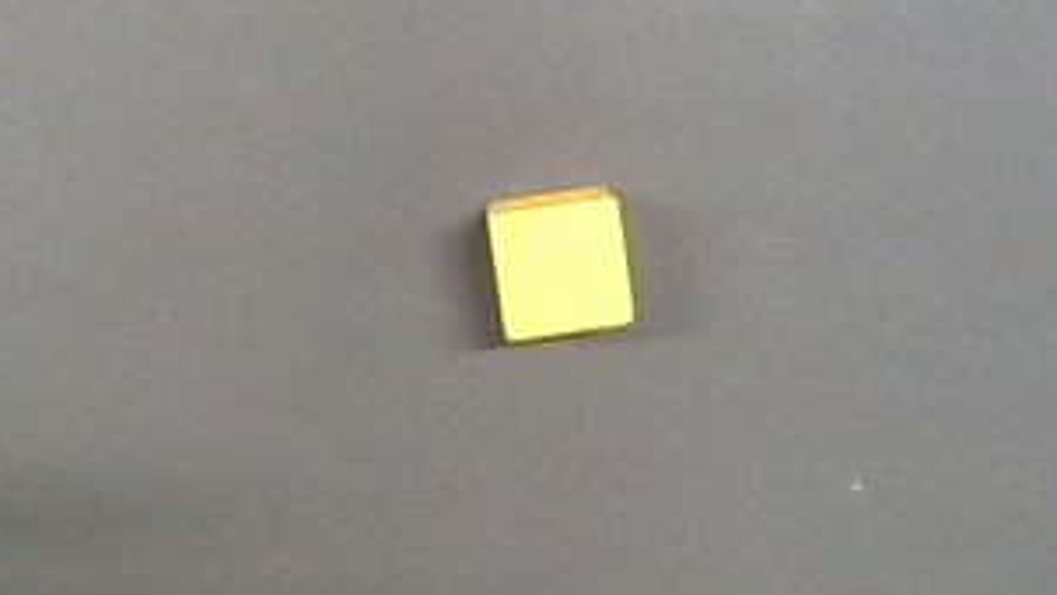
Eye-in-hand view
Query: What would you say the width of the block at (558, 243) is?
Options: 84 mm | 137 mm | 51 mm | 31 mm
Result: 51 mm
